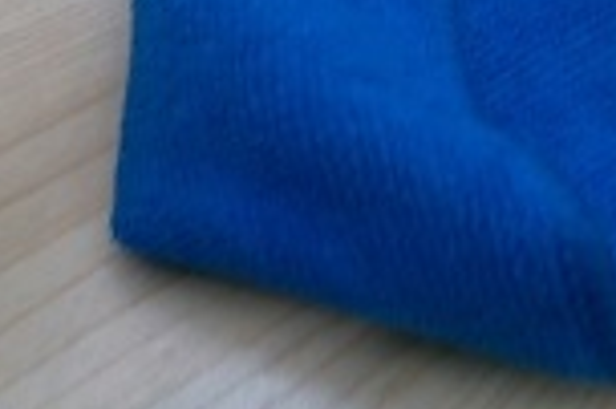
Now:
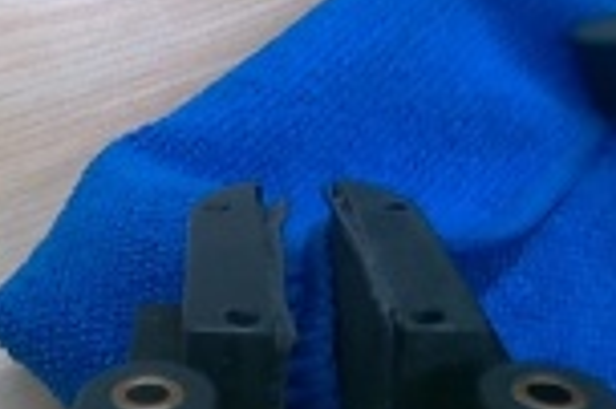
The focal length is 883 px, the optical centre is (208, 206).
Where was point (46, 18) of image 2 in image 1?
out of view
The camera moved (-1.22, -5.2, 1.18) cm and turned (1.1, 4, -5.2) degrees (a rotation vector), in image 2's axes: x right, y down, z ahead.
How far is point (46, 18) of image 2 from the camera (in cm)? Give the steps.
Match in image 1: out of view, so can't triangulate
Depth by eye ~ 20.3 cm
